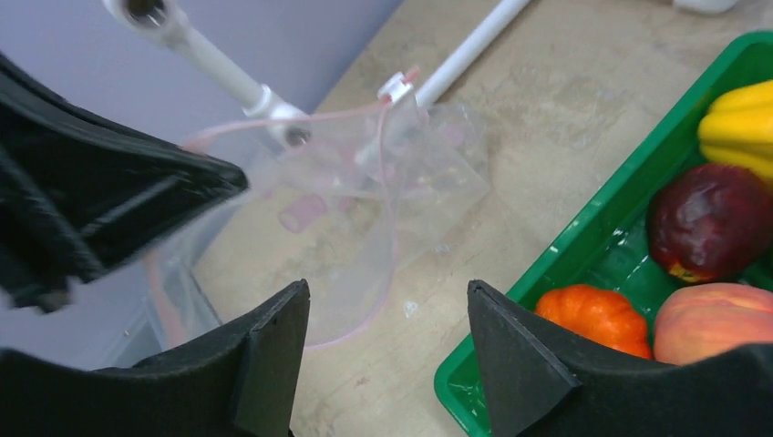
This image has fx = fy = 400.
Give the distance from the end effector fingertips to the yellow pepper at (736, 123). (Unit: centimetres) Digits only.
30.0
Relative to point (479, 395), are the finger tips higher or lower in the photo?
higher
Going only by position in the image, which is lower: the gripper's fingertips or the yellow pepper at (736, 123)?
the gripper's fingertips
